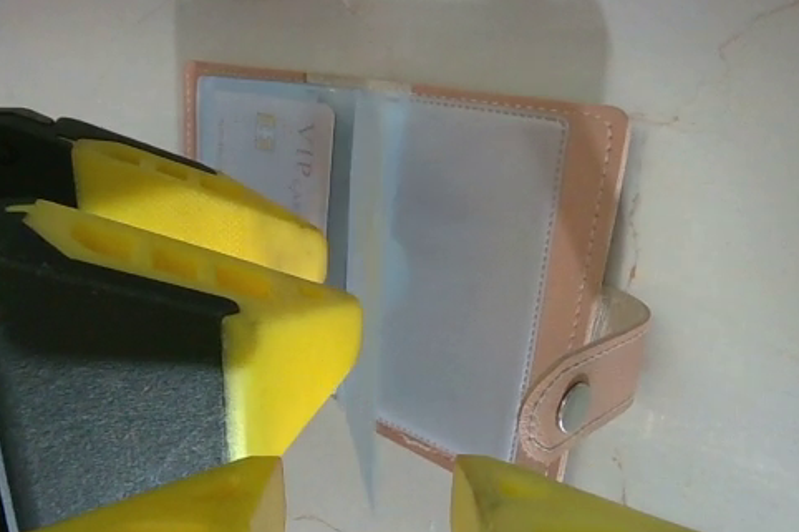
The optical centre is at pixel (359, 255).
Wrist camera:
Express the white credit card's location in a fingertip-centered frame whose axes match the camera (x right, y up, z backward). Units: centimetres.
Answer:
[-2.8, 6.8, -10.5]
